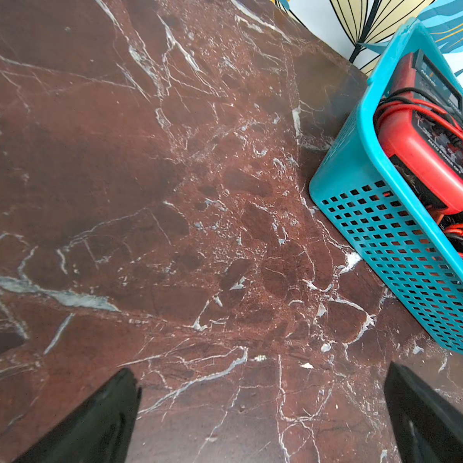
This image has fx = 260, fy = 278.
(1) For the fingers to point straight at the teal basket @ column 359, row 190, how much horizontal and vertical travel is needed? No need to be exact. Reply in plain English.
Solution: Just 8cm right and 2cm up.
